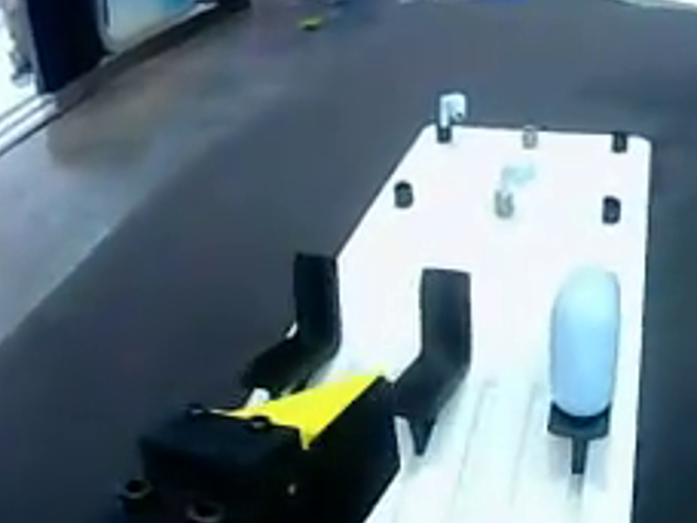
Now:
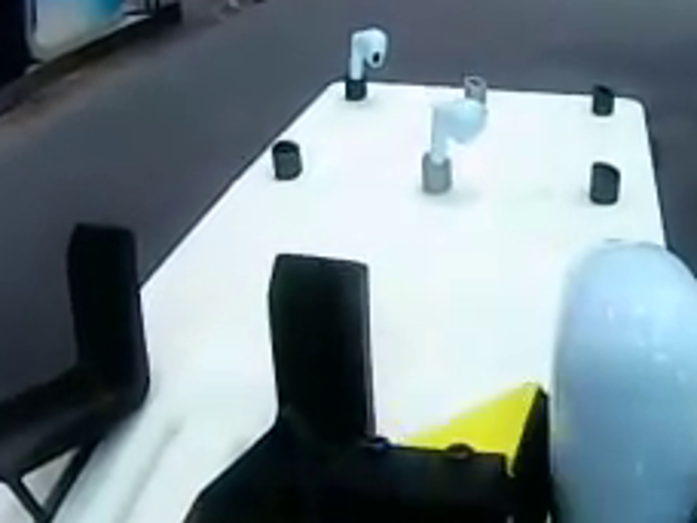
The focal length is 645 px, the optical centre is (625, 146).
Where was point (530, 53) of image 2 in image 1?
[575, 86]
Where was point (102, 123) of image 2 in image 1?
[247, 157]
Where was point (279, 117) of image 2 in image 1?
[389, 155]
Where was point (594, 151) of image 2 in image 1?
[608, 184]
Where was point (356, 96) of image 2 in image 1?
[444, 139]
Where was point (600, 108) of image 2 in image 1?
[617, 147]
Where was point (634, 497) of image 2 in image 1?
[583, 383]
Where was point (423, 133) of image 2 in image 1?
[494, 177]
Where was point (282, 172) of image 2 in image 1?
[400, 202]
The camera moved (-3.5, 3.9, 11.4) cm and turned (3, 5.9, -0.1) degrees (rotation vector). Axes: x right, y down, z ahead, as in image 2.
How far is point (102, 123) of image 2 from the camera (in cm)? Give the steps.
Same point in image 1: (247, 157)
Lens distortion: too large to triangulate
Estimated depth ≈ 25.2 cm
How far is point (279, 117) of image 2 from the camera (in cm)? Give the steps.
Same point in image 1: (389, 155)
Lens distortion: too large to triangulate
Estimated depth ≈ 27.9 cm
